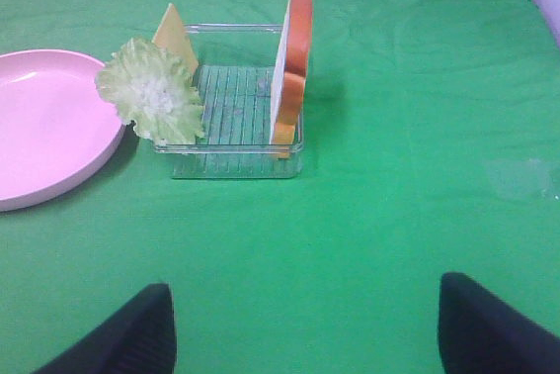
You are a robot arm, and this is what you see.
Align with the plate seen at (x=53, y=133): left or right?
Answer: left
